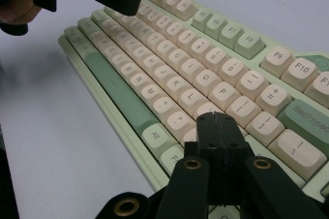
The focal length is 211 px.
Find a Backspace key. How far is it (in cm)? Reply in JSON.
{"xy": [314, 127], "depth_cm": 12.0}
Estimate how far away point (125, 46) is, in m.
0.20
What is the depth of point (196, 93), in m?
0.15
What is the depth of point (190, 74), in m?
0.17
